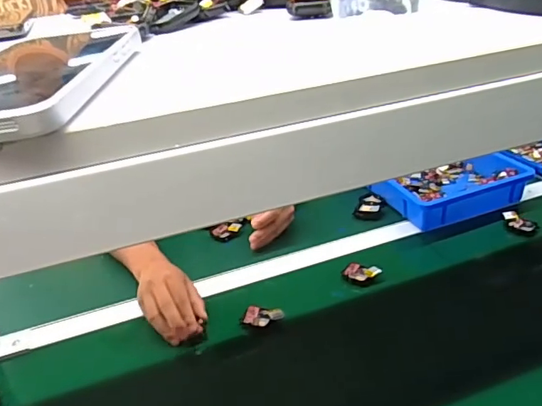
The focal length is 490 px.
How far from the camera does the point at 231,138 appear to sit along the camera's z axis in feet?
0.725

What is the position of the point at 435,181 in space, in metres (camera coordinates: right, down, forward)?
(0.329, -0.044, 0.973)

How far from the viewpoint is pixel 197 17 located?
39.4 cm

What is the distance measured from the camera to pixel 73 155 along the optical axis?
20.3 cm

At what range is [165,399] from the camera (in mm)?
866

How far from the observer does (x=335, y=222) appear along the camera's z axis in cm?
88.2

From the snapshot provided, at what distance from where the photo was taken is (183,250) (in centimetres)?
83.6

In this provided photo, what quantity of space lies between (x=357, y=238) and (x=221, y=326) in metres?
0.281

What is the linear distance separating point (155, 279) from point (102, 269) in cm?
24.8

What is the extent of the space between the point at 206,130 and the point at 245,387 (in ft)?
2.451

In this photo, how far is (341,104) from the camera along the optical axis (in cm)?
23.2

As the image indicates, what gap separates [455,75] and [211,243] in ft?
2.147

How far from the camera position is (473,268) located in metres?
1.143

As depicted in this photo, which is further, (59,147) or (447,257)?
(447,257)

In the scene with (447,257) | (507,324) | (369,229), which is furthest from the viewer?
(507,324)

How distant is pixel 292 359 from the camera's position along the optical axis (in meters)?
0.869

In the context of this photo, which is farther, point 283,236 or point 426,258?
point 283,236

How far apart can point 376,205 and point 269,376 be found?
1.195 feet

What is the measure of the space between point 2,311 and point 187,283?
0.331m

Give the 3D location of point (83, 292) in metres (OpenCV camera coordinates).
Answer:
(-0.325, 0.155, 0.867)

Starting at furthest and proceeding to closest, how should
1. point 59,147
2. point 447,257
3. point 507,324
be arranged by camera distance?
point 507,324
point 447,257
point 59,147

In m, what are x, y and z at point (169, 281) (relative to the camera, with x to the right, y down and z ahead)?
(-0.141, 0.109, 0.686)

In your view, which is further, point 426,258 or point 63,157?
point 426,258
